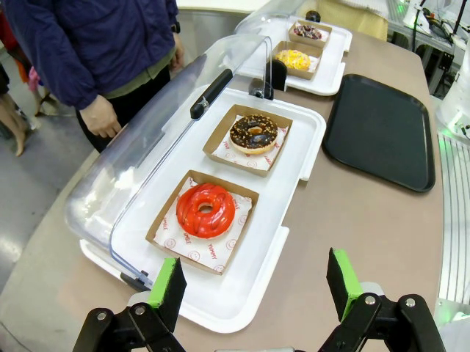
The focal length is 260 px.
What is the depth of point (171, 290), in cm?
11.2
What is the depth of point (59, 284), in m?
1.202
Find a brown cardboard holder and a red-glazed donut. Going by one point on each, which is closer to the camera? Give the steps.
Brown cardboard holder: pixel (201, 177), depth ≈ 44.9 cm
Red-glazed donut: pixel (203, 225), depth ≈ 39.0 cm
Depths: 39.0 < 44.9
Closer: red-glazed donut
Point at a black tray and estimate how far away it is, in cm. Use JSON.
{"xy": [377, 135], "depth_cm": 53.5}
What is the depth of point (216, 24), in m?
1.184
